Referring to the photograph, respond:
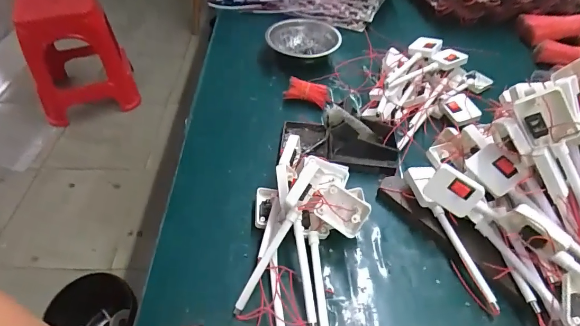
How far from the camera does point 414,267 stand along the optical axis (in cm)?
39.3

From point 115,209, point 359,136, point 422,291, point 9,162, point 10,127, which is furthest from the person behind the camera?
point 10,127

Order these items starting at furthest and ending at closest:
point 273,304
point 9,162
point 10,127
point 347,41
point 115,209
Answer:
1. point 10,127
2. point 9,162
3. point 115,209
4. point 347,41
5. point 273,304

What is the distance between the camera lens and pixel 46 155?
137.7 cm

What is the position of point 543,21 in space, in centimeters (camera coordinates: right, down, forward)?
(45.3, -25.4, 66.3)

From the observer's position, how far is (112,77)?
1.388m

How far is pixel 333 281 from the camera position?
0.375 m

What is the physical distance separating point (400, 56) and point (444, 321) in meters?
0.370

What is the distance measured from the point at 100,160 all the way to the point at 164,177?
261 millimetres

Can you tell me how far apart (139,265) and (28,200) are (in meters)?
0.515

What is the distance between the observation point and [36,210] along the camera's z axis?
4.014 ft

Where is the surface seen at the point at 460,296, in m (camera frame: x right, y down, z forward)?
(0.167, 0.131, 0.372)

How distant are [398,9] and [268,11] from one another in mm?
270

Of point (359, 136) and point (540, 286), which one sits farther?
point (359, 136)

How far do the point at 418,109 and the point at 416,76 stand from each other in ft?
0.200

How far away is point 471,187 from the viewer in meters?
0.366

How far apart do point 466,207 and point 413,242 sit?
0.071m

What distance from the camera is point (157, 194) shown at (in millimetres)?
1279

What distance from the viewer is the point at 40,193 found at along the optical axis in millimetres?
1266

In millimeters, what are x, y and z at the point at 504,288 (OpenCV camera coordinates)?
(206, 120, 366)

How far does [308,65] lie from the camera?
0.599m

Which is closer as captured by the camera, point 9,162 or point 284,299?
point 284,299
